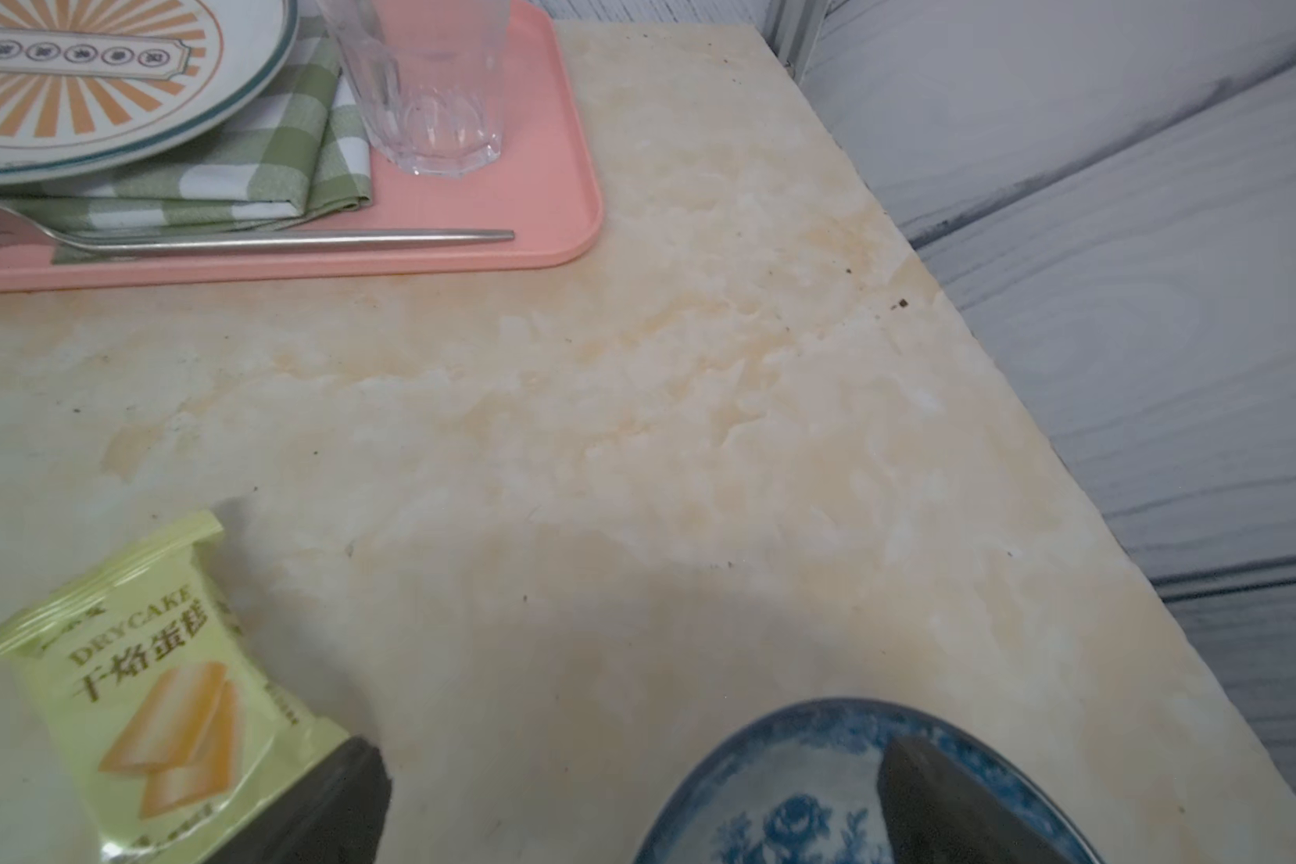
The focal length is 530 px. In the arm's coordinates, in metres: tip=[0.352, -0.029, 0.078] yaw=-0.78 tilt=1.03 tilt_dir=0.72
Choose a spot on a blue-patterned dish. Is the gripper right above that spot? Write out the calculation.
Blue-patterned dish: at (791, 826)
Where the gripper would land: (626, 759)
Gap right in the picture ~ 0.042 m
Gap up in the picture ~ -0.014 m
Picture right, in the arm's axes = (cos(yaw), sin(yaw)) = (cos(-0.78), sin(-0.78)) = (0.711, -0.703)
Picture up, in the arm's axes = (-sin(yaw), cos(yaw)) = (0.703, 0.711)
Move = gap right * picture right + gap up * picture up = 0.042 * (0.711, -0.703) + (-0.014) * (0.703, 0.711) = (0.020, -0.039) m
Target = tip + move = (0.352, -0.029) + (0.020, -0.039) = (0.372, -0.068) m
Distance to move = sqrt(0.020**2 + (-0.039)**2) = 0.044 m
Lined up (within 0.02 m)? 0.044 >= 0.02, so no
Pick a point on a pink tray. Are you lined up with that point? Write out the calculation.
Pink tray: at (547, 216)
Where the gripper would land: (626, 759)
Gap right in the picture ~ -0.043 m
Gap up in the picture ~ 0.203 m
Picture right, in the arm's axes = (cos(yaw), sin(yaw)) = (cos(-0.78), sin(-0.78)) = (0.711, -0.703)
Picture up, in the arm's axes = (-sin(yaw), cos(yaw)) = (0.703, 0.711)
Move = gap right * picture right + gap up * picture up = -0.043 * (0.711, -0.703) + 0.203 * (0.703, 0.711) = (0.112, 0.175) m
Target = tip + move = (0.352, -0.029) + (0.112, 0.175) = (0.464, 0.146) m
Distance to move = sqrt(0.112**2 + 0.175**2) = 0.208 m
Lined up (within 0.02 m)? 0.208 >= 0.02, so no
